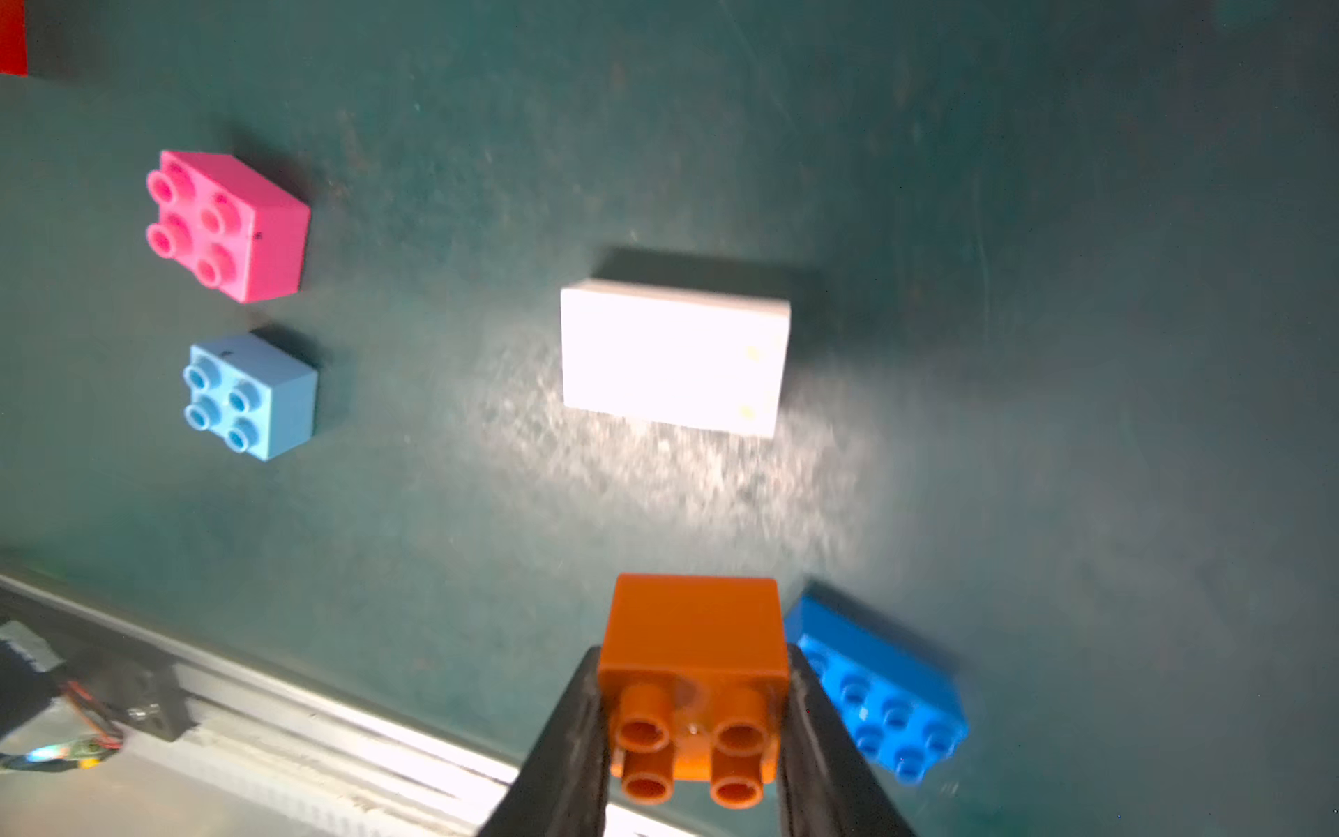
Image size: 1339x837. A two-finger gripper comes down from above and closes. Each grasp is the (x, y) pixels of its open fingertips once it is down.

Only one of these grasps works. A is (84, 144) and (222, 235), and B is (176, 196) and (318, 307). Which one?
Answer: B

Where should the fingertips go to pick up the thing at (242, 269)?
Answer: [[276, 320], [280, 152]]

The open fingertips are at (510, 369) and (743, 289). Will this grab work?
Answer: No

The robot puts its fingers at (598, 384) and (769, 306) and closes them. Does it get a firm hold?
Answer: No

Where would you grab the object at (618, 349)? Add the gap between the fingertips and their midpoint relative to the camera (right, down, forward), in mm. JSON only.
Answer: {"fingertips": [[674, 432], [687, 247]], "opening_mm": 55, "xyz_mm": [2, -19, 146]}

